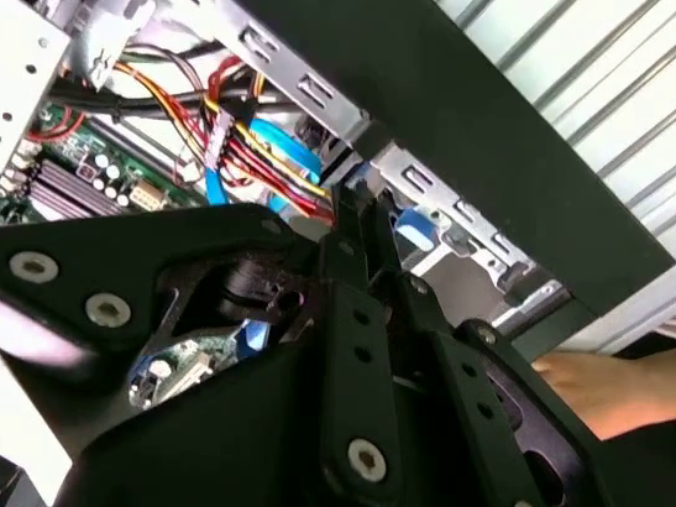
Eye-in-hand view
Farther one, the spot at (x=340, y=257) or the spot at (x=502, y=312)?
I'd go with the spot at (x=502, y=312).
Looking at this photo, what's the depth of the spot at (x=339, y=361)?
Looks like 8 centimetres.
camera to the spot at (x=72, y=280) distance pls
Roughly 7 centimetres.
